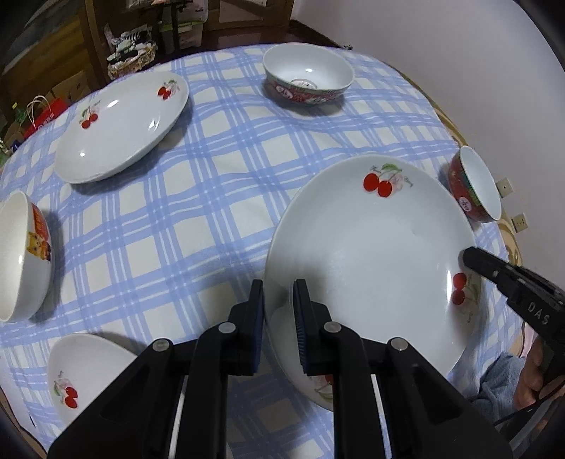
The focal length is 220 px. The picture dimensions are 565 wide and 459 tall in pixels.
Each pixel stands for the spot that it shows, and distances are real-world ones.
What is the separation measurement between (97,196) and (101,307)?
10.8 centimetres

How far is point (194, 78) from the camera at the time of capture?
0.23 metres

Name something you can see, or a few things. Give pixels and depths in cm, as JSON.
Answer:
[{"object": "blue checked cloth", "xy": [169, 219], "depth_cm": 16.6}]

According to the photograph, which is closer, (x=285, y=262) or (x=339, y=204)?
(x=285, y=262)

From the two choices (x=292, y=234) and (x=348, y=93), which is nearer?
(x=292, y=234)

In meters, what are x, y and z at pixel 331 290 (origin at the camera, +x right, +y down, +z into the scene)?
(0.034, 0.041, 0.140)

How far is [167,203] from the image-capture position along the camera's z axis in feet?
0.56

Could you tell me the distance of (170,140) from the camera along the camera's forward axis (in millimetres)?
192

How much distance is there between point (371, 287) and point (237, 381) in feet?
0.41

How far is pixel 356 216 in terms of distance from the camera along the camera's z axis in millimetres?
155

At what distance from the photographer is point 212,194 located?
0.18 m

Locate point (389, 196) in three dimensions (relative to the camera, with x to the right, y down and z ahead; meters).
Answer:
(0.088, -0.027, 0.158)

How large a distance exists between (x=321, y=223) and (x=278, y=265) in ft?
0.14

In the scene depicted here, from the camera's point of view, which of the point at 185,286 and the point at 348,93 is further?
the point at 348,93

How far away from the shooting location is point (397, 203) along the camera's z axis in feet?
0.52

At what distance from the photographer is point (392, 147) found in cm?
23.4

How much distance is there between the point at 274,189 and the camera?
0.18 m

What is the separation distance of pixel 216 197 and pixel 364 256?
127 mm
